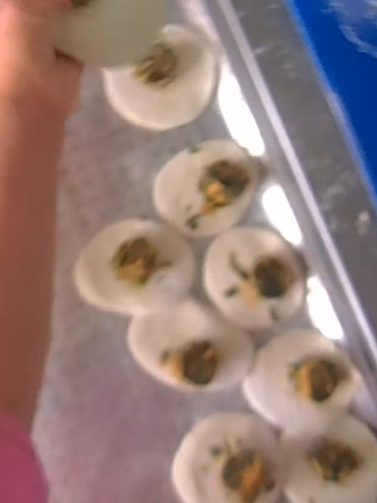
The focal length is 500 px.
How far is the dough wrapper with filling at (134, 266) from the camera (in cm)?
44.2
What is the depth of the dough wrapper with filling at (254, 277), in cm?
45.7
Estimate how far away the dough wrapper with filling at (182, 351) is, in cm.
44.3
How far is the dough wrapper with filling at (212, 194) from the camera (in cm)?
45.3
